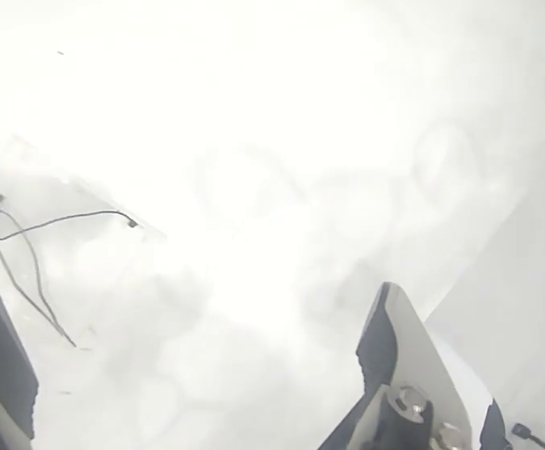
Compared with the surface at (537, 311), is the surface at (201, 317) farther from the camera? Answer yes or no.
Answer: no
Can you estimate how far the surface at (537, 311) is from the surface at (201, 317)? Roughly is fine.
Answer: About 1.77 meters apart.
What distance is the surface at (446, 60) from the camera at? Roughly is fine.
Answer: Looks like 0.34 meters.
Is it the surface at (221, 391) or the surface at (320, 418) that's farther from the camera?
Answer: The surface at (320, 418) sits farther back.
What's the distance from my viewpoint to the surface at (263, 431)? Roughly is fine.
Answer: 0.30 meters.
Are the camera and the surface at (123, 428) separated by more than 0.49 meters? Answer yes or no.
Answer: no
Please compute the straight-line distance between the surface at (263, 431) and the surface at (320, 418). Roughly is fine.
Answer: Close to 0.05 meters.
In the actual world, the surface at (446, 60) is how far from the surface at (123, 428)? Roughly is fine.
Answer: Close to 0.37 meters.
